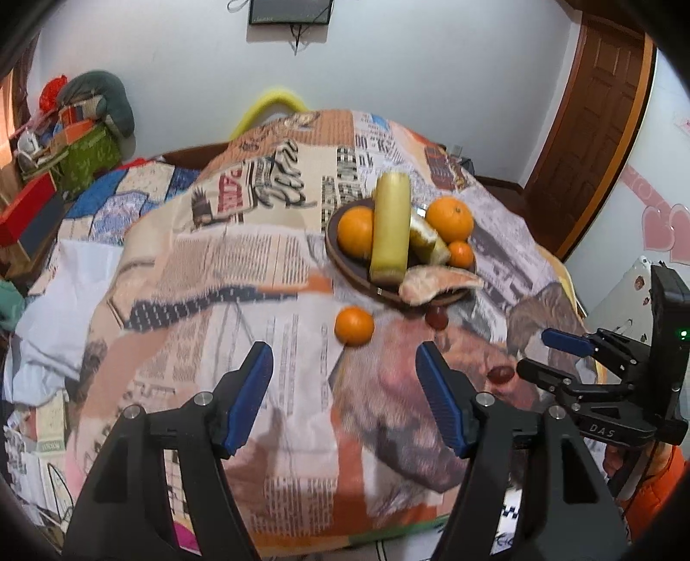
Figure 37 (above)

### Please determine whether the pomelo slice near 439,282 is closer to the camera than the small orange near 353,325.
no

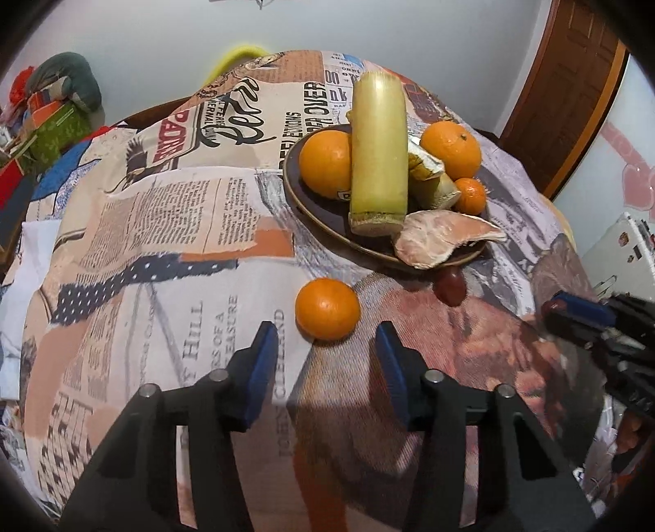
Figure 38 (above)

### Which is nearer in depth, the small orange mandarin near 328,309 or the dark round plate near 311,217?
The small orange mandarin is closer to the camera.

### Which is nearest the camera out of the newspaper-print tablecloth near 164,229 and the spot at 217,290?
The nearer one is the spot at 217,290.

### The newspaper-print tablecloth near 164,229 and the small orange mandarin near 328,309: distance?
The distance is about 13.7 centimetres.

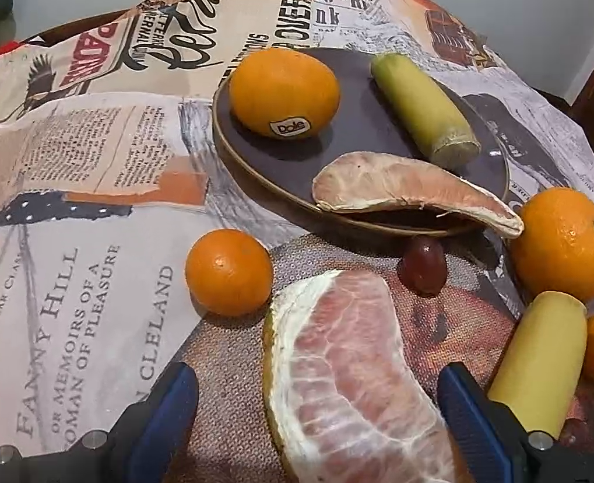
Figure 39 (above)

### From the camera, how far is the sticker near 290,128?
It's 18.4 centimetres away.

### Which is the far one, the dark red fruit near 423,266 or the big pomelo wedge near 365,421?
the dark red fruit

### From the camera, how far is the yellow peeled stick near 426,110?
The depth is 20.2 centimetres.

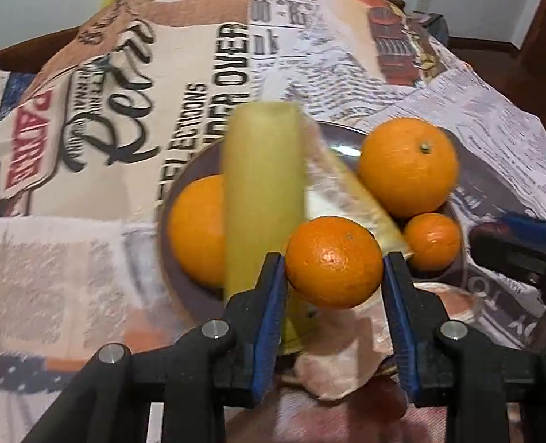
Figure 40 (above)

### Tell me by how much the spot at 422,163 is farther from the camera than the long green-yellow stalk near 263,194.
That's about 5.3 centimetres.

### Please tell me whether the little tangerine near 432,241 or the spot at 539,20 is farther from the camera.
The spot at 539,20 is more distant.

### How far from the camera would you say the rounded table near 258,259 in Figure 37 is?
Close to 28.1 centimetres.

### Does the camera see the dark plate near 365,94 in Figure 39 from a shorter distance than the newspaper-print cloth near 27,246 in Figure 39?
no

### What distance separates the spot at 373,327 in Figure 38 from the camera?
14.2 centimetres from the camera.

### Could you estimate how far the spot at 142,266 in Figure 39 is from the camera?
Approximately 14.3 centimetres.

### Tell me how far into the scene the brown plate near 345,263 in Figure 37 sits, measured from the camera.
I'd estimate 28.7 centimetres.

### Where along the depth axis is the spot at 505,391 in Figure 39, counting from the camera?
That's 10.9 centimetres.

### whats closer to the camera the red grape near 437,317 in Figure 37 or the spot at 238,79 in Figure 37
the red grape near 437,317 in Figure 37

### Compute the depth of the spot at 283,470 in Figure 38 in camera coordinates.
Roughly 8.8 centimetres from the viewpoint.

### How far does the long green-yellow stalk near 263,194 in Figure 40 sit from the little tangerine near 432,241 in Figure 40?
It's about 11.3 centimetres.

